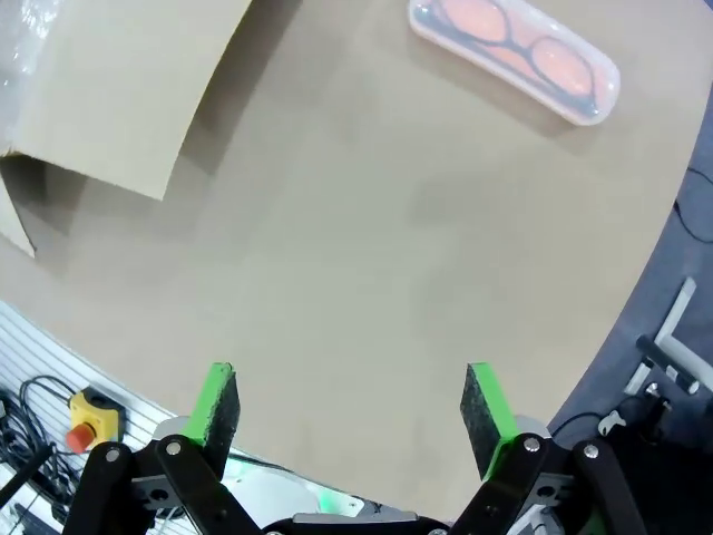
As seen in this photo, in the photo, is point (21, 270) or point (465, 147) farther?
point (21, 270)

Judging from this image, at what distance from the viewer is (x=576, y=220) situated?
27.9 centimetres

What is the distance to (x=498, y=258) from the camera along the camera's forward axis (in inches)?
11.50

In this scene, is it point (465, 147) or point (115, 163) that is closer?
point (115, 163)

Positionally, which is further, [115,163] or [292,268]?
[292,268]

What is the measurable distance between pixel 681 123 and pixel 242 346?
1.407 ft

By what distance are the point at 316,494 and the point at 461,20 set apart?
0.594 meters

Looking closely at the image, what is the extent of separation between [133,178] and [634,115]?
1.246 feet

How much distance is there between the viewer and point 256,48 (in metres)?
0.263

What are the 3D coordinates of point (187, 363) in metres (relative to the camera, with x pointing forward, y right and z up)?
(0.337, -0.153, -0.080)

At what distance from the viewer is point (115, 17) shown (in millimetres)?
187

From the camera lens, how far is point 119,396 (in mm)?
534

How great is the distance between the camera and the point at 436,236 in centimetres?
29.2

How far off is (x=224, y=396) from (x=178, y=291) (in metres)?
0.230

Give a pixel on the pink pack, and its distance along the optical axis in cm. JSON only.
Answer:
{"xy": [513, 56], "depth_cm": 25.0}

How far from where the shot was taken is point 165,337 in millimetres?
332

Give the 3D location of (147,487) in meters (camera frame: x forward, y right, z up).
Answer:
(0.084, -0.054, -0.054)

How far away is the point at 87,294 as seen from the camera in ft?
1.081
